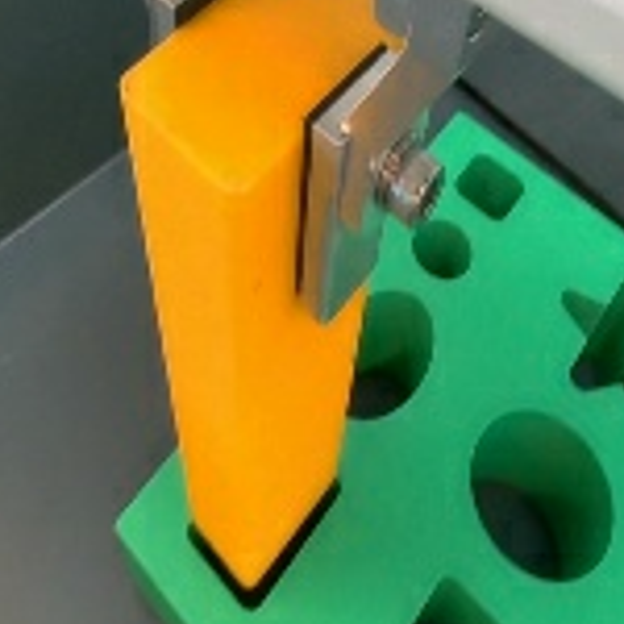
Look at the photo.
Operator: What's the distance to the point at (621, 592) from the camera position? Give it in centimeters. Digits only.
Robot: 23.9
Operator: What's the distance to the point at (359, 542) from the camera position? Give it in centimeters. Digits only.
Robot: 23.8
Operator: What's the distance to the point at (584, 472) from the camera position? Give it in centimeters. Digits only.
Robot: 27.0
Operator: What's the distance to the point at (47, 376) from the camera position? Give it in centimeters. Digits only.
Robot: 31.1
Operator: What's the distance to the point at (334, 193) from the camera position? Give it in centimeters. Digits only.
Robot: 11.4
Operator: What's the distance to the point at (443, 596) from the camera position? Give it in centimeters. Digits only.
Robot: 24.6
